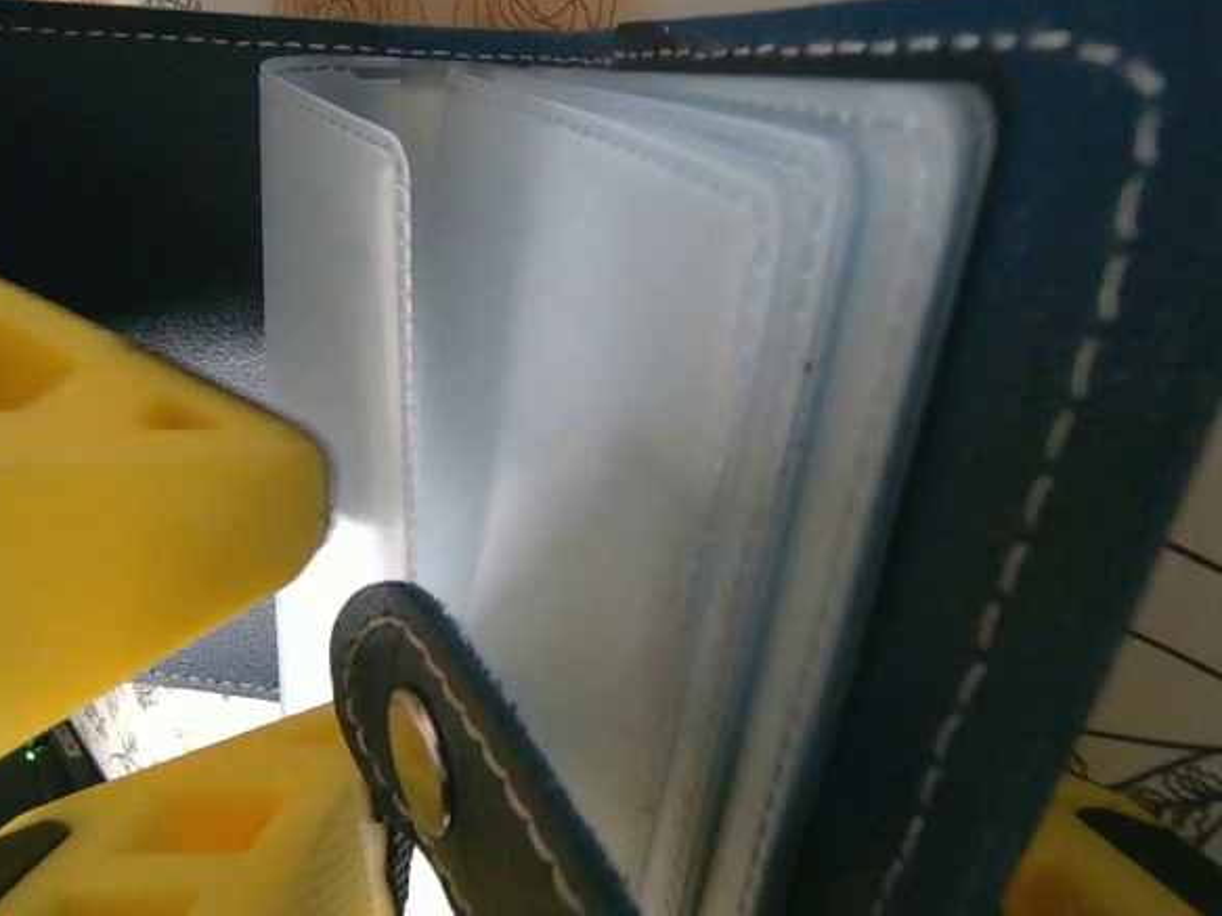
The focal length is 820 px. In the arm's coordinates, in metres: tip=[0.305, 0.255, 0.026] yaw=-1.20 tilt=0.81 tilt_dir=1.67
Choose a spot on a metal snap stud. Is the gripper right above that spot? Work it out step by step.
Metal snap stud: pixel (413, 774)
Going straight down, the gripper lands at: (649, 673)
Gap right in the image ≈ 0.006 m (as if seen from straight overhead; perspective puts the point's pixel left of the landing spot)
Gap up in the image ≈ 0.010 m (as if seen from straight overhead; perspective puts the point's pixel below the landing spot)
Image right, in the arm's axes = (cos(yaw), sin(yaw)) = (cos(-1.20), sin(-1.20)) = (0.362, -0.932)
Image up, in the arm's axes = (-sin(yaw), cos(yaw)) = (0.932, 0.362)
Move = gap right × image right + gap up × image up = 0.006 × (0.362, -0.932) + 0.010 × (0.932, 0.362) = (0.011, -0.002) m
Target = tip + move = (0.305, 0.255) + (0.011, -0.002) = (0.316, 0.253) m
Length of the move = √(0.011² + (-0.002)²) = 0.011 m
Lined up (within 0.02 m)? 0.011 < 0.02, so yes
